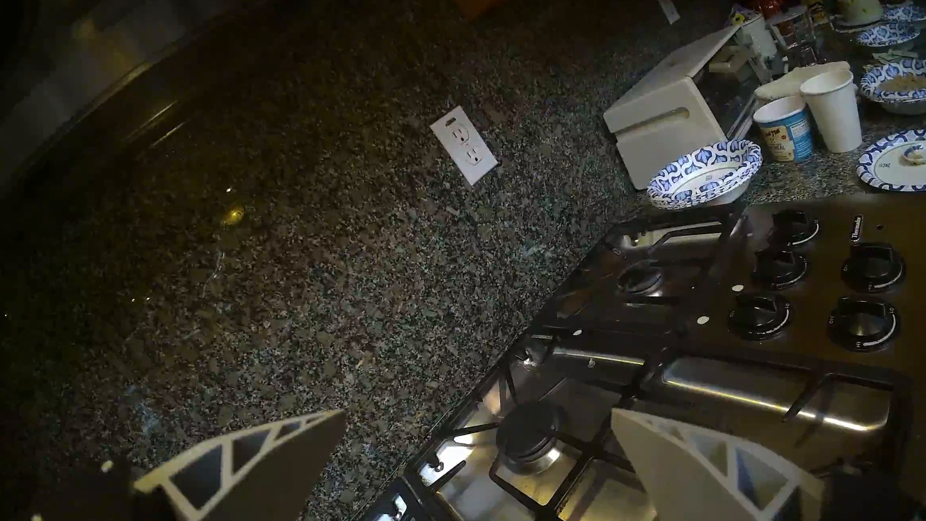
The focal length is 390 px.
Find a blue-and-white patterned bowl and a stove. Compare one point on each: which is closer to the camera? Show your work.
Blue-and-white patterned bowl: at (728, 155), depth ≈ 60.0 cm
Stove: at (781, 326), depth ≈ 34.9 cm
Comparison: 34.9 < 60.0
Answer: stove
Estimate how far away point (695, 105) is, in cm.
61.2
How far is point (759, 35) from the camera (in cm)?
77.0
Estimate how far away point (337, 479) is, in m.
0.537
